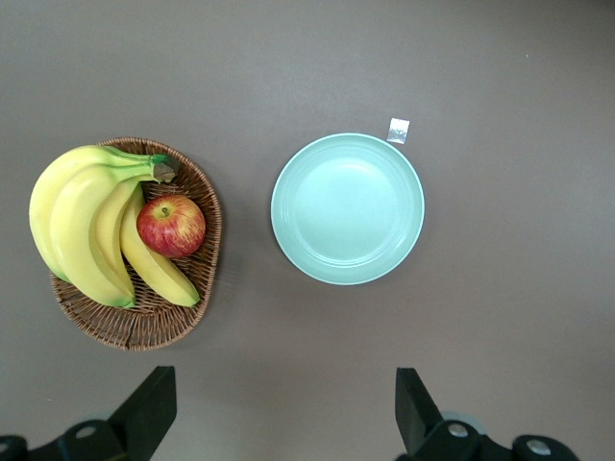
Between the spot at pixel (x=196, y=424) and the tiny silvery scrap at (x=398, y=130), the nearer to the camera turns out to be the tiny silvery scrap at (x=398, y=130).
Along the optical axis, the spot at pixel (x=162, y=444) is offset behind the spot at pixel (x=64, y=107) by 11.4 cm.
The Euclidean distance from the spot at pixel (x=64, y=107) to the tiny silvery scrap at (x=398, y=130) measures 42.3 cm.
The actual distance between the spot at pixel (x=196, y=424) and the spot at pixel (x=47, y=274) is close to 30.9 cm.
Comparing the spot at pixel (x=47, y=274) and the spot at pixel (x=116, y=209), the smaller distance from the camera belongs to the spot at pixel (x=116, y=209).
